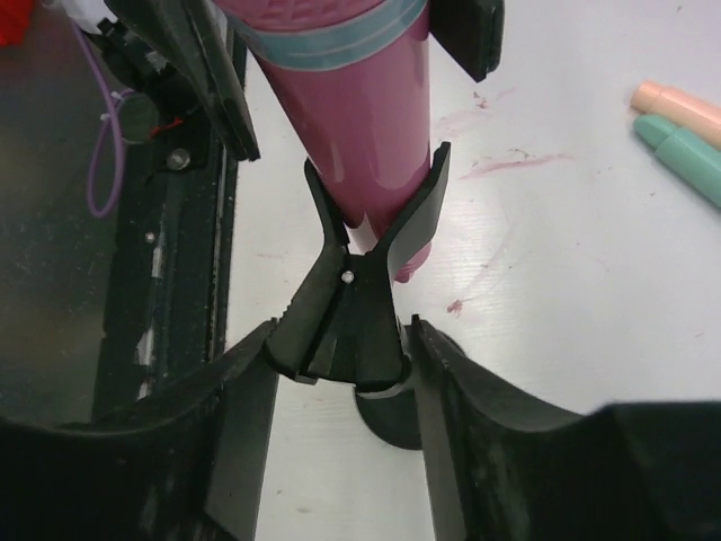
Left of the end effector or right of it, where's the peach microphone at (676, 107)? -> right
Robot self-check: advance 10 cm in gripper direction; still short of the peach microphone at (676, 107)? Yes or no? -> yes
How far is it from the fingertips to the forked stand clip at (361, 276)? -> about 3.2 cm
